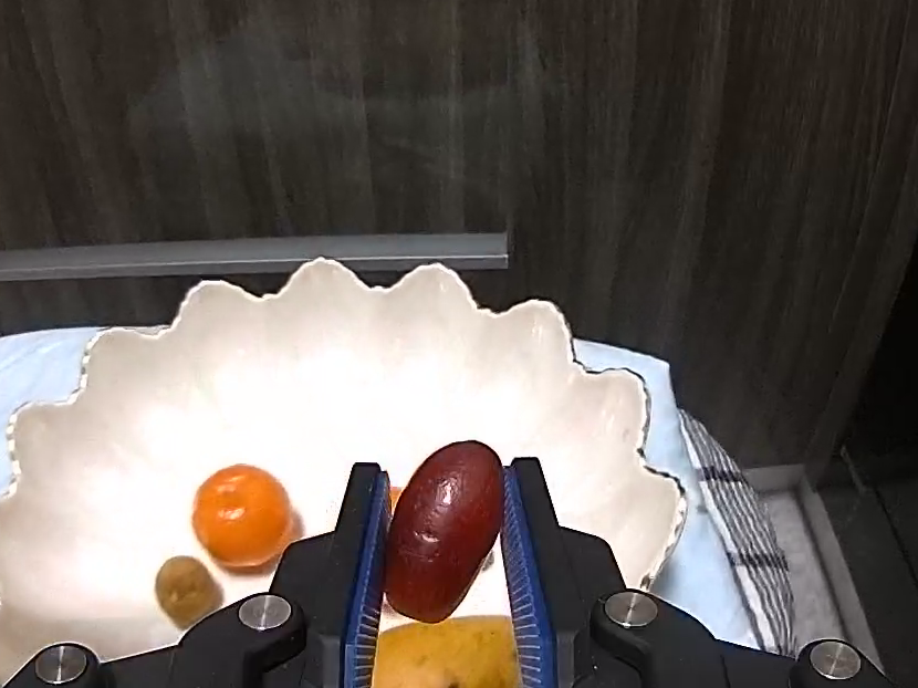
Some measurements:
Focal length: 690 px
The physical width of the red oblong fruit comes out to 1.7 cm.
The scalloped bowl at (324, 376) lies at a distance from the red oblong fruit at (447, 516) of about 25.7 cm.
